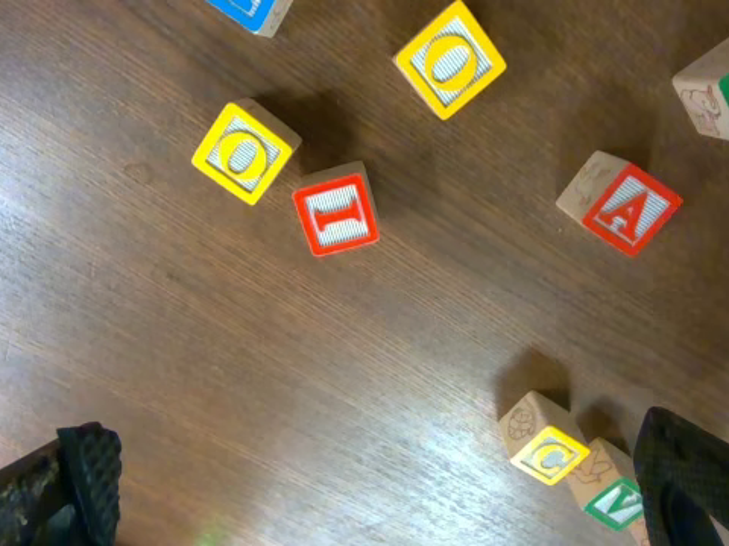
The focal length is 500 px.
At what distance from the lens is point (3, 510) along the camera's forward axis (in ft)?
0.214

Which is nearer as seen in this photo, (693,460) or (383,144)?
(693,460)

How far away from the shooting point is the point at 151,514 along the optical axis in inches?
12.45

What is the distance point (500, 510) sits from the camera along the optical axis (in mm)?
307

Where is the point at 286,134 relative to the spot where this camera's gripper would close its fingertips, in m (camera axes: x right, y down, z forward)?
(-0.031, -0.091, 0.109)

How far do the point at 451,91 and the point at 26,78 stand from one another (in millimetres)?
184

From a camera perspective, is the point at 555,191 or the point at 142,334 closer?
the point at 555,191

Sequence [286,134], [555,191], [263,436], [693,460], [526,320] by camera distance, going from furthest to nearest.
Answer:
[263,436] > [526,320] > [555,191] > [286,134] > [693,460]

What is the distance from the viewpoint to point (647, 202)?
0.198 metres

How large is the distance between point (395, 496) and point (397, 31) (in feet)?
0.851

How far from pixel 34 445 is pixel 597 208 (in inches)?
13.26

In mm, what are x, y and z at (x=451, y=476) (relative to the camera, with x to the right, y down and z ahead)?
(53, 123, 297)

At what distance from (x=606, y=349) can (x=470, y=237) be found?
0.325 feet

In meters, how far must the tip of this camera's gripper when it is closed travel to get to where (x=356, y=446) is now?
0.206

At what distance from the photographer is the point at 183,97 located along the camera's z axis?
0.215m

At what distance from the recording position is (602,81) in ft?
0.685

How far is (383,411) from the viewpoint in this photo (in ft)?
0.915

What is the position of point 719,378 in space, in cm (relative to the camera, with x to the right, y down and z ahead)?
(19.2, 5.7, 26.5)

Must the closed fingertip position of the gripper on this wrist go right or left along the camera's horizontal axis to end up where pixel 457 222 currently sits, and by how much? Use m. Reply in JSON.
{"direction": "right", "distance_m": 0.046}

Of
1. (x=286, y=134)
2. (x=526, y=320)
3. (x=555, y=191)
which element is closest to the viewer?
(x=286, y=134)

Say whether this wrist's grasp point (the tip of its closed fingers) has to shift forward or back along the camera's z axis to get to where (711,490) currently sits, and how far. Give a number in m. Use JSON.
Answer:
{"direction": "back", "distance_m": 0.026}

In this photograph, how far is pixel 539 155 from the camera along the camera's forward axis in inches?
8.72

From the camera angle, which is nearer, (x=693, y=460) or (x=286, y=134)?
(x=693, y=460)

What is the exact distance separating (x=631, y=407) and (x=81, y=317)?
0.304 m

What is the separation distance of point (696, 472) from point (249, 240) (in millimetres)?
203

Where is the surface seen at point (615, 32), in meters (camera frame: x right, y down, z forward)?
(0.103, -0.099, 0.202)

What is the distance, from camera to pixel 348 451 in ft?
0.953
